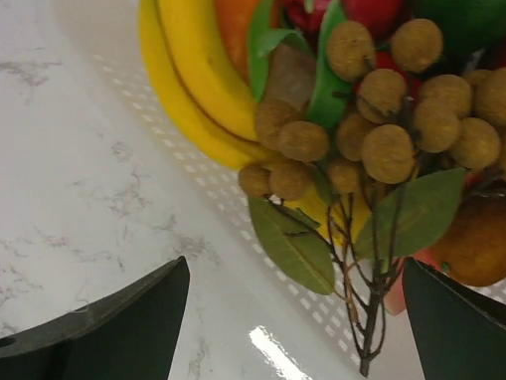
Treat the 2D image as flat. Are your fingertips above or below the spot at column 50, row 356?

above

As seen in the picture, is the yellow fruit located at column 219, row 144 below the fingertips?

no

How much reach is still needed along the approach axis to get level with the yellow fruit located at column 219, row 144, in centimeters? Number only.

10.1

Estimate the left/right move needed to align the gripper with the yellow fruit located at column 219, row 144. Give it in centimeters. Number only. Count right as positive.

-4.4

